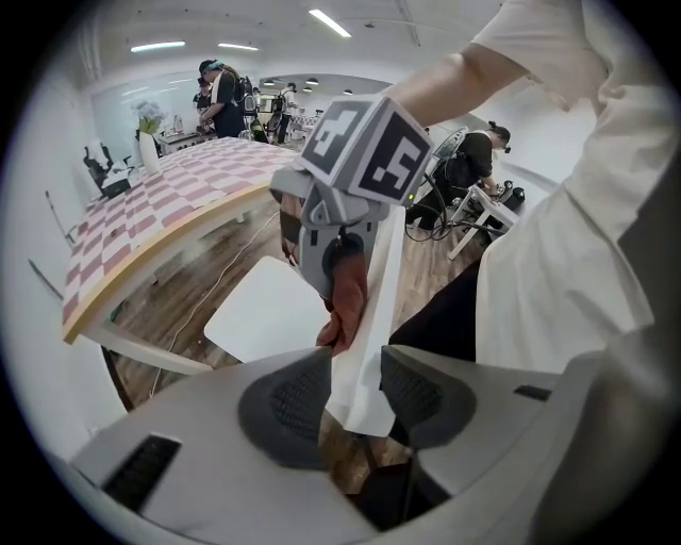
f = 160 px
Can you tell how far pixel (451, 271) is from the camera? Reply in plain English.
155.9 centimetres.
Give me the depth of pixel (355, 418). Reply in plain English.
I'd say 9.1 centimetres.
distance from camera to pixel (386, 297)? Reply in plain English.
Somewhere near 14.2 centimetres.
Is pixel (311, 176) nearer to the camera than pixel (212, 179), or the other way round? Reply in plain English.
It's pixel (311, 176).
